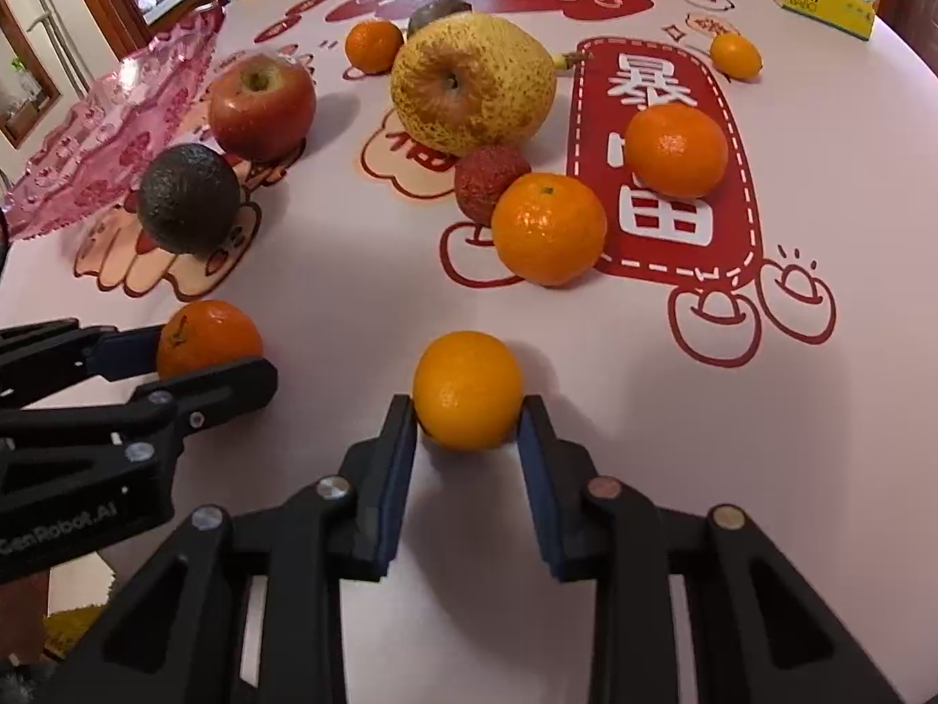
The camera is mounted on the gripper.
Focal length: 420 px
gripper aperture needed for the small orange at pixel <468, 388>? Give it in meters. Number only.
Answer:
0.030
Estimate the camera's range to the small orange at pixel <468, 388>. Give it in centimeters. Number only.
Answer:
10.6
